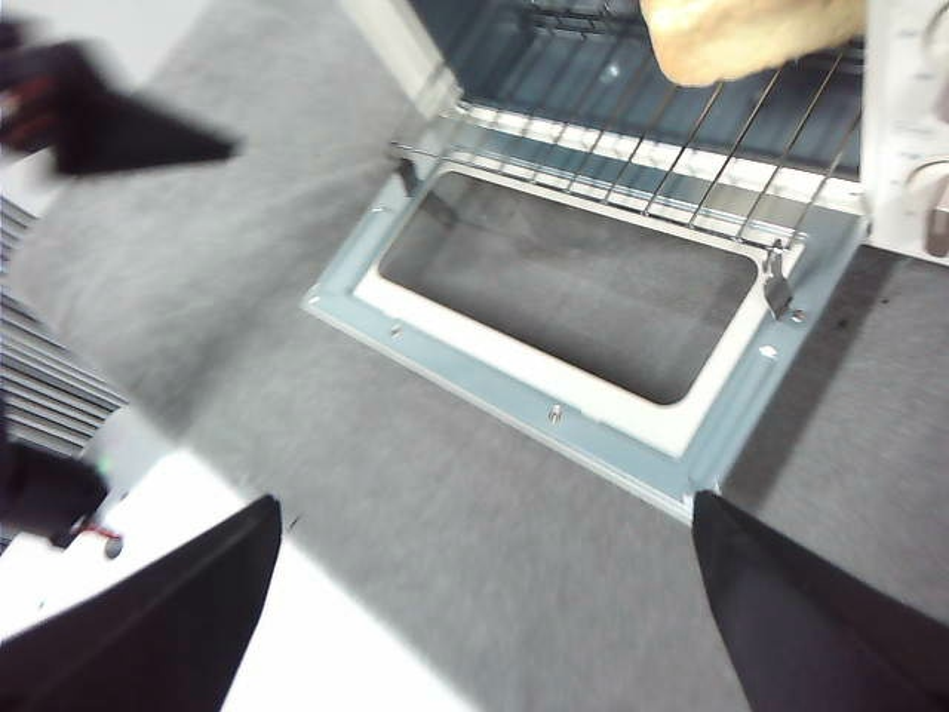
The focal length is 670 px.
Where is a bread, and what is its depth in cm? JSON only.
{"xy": [706, 40], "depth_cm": 28.3}
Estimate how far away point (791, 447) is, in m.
0.323
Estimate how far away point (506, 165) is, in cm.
45.5
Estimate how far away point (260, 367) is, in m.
0.495
